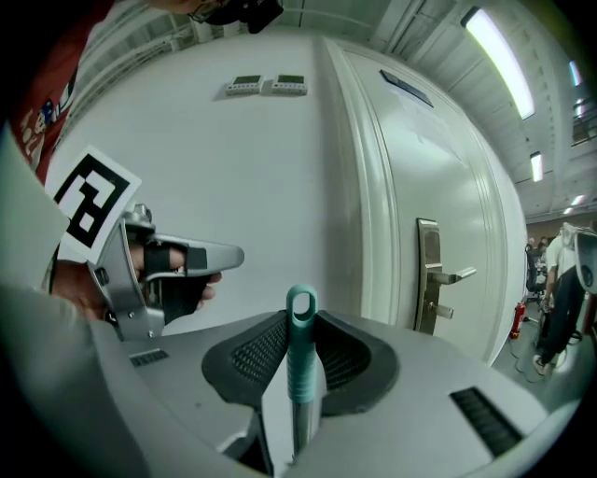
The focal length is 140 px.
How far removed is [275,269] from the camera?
215 mm

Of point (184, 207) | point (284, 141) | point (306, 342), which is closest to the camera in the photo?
point (306, 342)

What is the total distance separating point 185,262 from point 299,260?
15.7 cm

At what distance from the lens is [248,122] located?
0.230 metres

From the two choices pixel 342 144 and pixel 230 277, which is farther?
pixel 342 144

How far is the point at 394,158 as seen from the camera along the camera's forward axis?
27.4cm

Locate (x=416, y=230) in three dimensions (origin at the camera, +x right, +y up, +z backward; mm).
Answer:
(261, 21, -264)

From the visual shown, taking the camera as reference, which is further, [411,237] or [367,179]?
[411,237]

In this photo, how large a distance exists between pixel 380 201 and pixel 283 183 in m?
0.176

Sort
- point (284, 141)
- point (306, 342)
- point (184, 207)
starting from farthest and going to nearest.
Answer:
point (284, 141) → point (184, 207) → point (306, 342)

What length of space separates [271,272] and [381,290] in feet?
0.618

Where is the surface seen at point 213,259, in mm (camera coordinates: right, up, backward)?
(-84, -19, -122)

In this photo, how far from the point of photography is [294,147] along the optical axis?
24.0 cm

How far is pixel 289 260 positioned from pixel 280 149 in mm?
201

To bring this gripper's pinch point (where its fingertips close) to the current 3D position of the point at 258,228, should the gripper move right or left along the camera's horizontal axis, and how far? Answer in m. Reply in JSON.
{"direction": "left", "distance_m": 0.059}

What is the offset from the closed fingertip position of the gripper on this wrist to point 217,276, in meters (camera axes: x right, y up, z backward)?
(-0.089, 0.010, -0.040)

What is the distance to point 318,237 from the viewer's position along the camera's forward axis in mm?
231

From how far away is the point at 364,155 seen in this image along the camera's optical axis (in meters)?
0.226

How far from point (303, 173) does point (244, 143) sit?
0.128 metres

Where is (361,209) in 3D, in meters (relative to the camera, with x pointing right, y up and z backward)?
(0.096, 0.047, -0.210)

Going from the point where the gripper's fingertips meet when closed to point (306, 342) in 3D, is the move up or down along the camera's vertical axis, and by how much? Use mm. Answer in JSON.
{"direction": "down", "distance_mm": 27}

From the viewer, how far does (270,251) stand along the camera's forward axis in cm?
21.7

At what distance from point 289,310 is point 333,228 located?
0.549 feet

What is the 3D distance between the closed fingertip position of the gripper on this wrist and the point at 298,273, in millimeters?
113

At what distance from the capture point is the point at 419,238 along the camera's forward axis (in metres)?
0.263

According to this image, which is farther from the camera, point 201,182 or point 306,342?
point 201,182

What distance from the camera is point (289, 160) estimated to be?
9.30 inches
